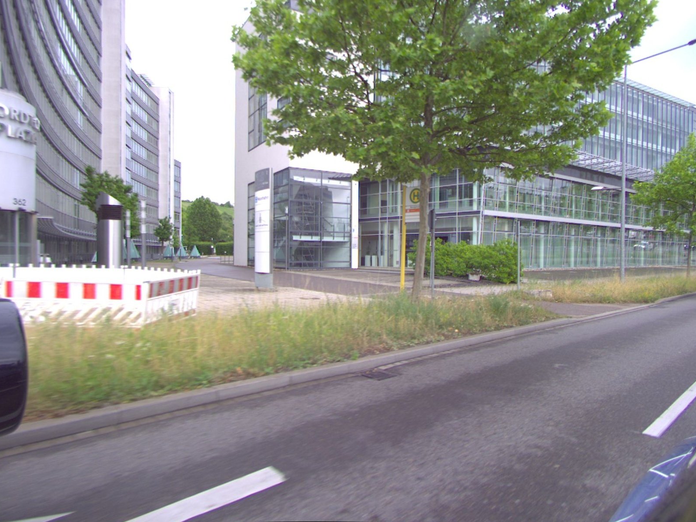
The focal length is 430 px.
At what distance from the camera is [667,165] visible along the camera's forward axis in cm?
2937

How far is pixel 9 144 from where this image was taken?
47.1ft

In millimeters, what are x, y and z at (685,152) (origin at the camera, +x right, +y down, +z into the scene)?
(20123, -6246, 27364)

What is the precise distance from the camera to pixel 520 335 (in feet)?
29.9

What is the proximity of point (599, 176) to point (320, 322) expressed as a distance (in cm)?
4256

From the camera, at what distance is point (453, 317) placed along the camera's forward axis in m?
9.13

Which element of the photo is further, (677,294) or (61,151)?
(61,151)

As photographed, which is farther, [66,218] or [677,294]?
[66,218]

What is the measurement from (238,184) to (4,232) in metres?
27.4

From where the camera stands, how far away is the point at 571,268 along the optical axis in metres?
37.8

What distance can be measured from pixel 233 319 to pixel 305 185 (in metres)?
35.1

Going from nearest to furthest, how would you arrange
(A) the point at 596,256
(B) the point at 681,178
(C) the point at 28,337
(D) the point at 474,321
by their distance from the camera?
(C) the point at 28,337 < (D) the point at 474,321 < (B) the point at 681,178 < (A) the point at 596,256

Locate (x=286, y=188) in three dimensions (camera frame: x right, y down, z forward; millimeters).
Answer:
(-5109, -5770, 35260)

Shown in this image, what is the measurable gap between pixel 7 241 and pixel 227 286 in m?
9.05

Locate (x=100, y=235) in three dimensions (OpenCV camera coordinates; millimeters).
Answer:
(-13606, -1336, 22812)

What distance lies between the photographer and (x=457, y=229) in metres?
33.5

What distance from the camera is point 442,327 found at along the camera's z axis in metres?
8.44

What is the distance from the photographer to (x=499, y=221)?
33021 mm

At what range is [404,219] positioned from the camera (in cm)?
1294

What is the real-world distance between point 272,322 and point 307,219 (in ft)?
90.8

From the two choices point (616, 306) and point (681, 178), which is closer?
point (616, 306)

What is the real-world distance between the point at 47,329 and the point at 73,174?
49.6m

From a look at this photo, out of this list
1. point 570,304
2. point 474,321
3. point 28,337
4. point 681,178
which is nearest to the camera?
point 28,337
